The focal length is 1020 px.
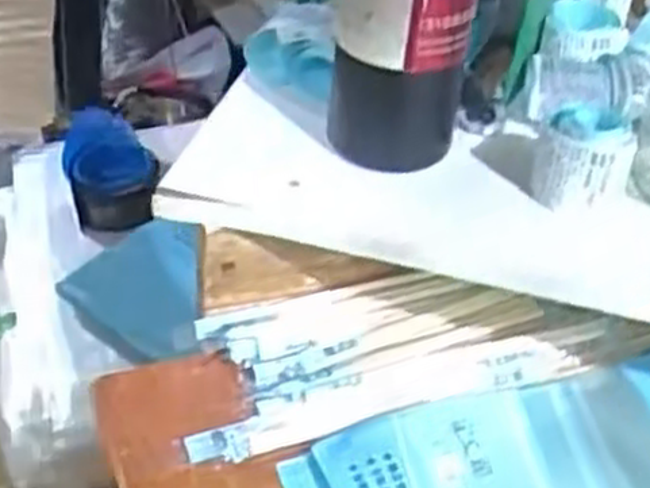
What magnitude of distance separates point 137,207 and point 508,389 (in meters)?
0.507

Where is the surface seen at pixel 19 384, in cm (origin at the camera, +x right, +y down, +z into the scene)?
(-28.5, 13.1, 94.3)

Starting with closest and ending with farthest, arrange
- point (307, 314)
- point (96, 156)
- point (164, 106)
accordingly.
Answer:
point (307, 314)
point (96, 156)
point (164, 106)

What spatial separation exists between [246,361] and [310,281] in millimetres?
67

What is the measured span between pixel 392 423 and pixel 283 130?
20.2cm

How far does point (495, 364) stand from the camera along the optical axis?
0.651 metres

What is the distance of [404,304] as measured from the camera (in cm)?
68.1

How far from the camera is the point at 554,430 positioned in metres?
0.632

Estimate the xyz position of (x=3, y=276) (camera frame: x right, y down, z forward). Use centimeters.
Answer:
(-33.9, 3.4, 106.4)

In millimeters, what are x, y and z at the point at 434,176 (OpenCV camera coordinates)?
(69, -43, 644)

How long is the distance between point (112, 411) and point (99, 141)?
0.493 meters

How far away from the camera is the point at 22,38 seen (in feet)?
5.458

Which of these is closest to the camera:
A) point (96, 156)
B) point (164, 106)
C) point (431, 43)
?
point (431, 43)

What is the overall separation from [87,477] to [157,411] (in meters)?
0.238

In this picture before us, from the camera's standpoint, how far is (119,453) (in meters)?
0.593

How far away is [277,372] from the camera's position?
64.1 cm

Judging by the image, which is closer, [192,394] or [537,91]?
[192,394]

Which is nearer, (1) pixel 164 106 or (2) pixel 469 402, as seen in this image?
(2) pixel 469 402

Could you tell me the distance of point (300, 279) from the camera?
0.666 m

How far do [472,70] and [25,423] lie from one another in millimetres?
479

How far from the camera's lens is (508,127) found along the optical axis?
0.695 metres

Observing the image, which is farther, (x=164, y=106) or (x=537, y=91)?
(x=164, y=106)

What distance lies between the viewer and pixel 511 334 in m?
0.672
